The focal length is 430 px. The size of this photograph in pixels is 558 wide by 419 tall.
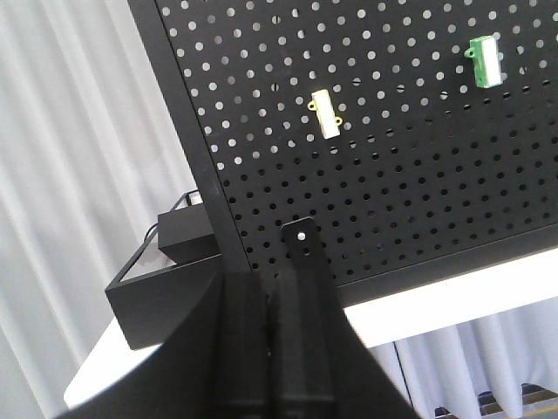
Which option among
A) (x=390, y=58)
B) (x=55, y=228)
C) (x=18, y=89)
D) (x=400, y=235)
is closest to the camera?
(x=390, y=58)

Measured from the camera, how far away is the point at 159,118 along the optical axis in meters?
1.186

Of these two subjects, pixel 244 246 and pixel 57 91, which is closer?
pixel 244 246

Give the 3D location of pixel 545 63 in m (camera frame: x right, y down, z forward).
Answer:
(0.220, -0.102, 0.347)

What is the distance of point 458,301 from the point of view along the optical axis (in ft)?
1.228

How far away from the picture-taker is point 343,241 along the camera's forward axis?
38.2 centimetres

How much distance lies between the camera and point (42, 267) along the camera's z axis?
1.165 m

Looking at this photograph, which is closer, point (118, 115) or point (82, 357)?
point (118, 115)

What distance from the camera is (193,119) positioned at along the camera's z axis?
0.354 m

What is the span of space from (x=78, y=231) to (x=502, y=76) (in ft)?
3.522

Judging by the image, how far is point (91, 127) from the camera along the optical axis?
43.96 inches

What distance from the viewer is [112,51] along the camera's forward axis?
1105mm

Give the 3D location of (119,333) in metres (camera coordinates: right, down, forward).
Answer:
(-0.166, 0.157, 0.480)

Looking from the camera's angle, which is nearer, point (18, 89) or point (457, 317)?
point (457, 317)

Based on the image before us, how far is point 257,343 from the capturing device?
0.083 meters

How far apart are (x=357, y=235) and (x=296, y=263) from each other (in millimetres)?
60

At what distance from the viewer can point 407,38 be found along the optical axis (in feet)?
1.116

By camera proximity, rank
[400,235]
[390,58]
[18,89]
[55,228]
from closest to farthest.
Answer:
[390,58] → [400,235] → [18,89] → [55,228]

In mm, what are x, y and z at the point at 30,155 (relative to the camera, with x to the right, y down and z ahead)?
(-609, -90, 1108)

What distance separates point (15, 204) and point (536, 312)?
4.625 ft

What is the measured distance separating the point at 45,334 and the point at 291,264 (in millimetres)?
1096

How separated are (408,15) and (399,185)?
136mm

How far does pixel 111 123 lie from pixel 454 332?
104.2cm
